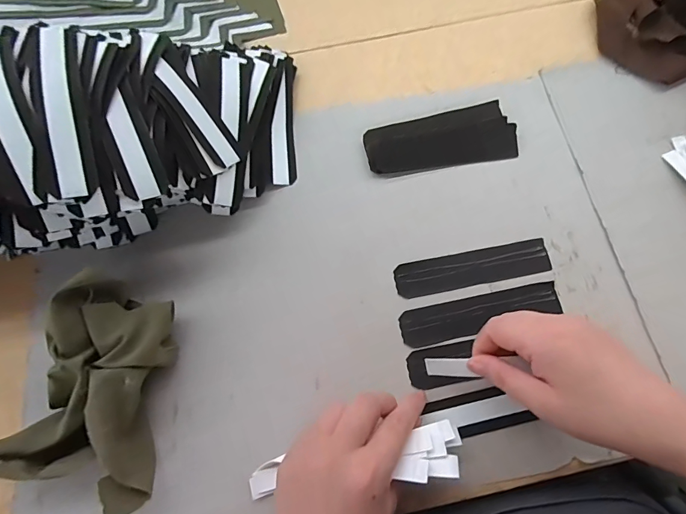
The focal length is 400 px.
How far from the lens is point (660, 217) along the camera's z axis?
34.7 cm

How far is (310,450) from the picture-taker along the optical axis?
0.270 m

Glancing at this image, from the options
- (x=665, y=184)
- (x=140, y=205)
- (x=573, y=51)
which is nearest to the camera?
(x=140, y=205)

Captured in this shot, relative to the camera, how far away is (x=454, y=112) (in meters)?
0.394

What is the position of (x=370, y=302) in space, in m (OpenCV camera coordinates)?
(0.026, 0.041, 0.349)

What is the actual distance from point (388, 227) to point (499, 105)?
173 mm

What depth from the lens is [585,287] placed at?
0.334 metres

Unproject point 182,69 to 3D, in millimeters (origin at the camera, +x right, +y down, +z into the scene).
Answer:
(-135, -160, 352)

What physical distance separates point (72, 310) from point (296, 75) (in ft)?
0.986

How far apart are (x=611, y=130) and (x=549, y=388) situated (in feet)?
0.950

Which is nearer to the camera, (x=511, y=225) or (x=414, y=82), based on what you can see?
(x=511, y=225)

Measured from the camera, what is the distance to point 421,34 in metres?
0.436

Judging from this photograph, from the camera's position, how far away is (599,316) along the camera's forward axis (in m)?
0.326

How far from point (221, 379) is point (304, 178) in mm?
197

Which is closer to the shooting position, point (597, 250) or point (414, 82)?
point (597, 250)

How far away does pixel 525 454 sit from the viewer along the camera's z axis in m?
0.302

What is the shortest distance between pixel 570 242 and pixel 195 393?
35.3 centimetres

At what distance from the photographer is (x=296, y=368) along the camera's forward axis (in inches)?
13.34

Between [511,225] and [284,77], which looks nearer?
[511,225]

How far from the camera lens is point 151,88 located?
33.2cm

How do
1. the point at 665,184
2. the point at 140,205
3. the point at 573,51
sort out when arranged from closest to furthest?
the point at 140,205, the point at 665,184, the point at 573,51

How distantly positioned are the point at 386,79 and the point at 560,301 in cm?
28.4

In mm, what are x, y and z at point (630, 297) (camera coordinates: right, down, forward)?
(253, 36, 327)
